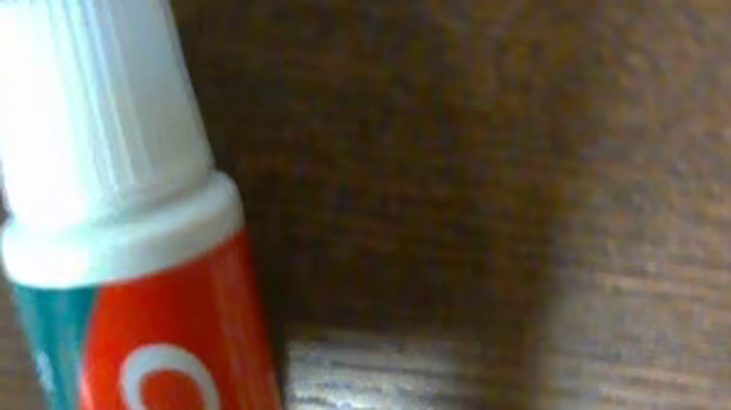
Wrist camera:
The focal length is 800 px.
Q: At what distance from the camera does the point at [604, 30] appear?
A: About 85mm.
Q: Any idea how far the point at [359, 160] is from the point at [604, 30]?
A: About 28mm.
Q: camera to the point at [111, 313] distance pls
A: About 64mm.
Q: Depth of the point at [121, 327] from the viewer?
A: About 64mm.
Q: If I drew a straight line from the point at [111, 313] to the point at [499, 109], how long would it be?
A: About 45mm.
